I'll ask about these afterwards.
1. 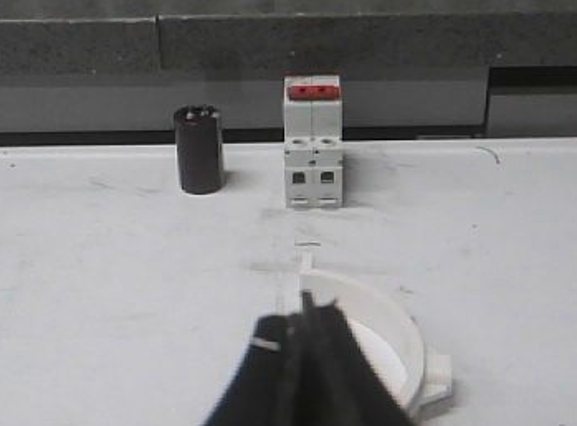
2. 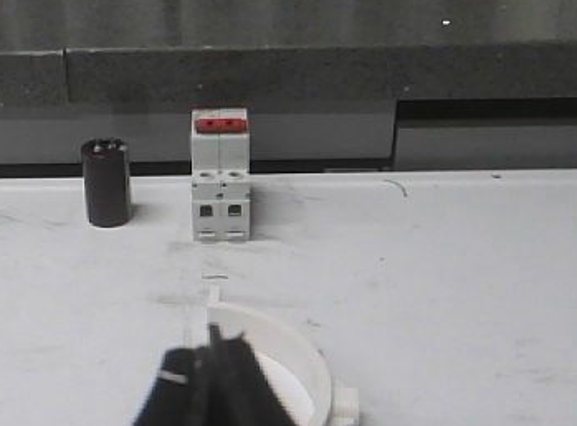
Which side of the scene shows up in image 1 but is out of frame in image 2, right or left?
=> left
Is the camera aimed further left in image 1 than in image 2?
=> yes
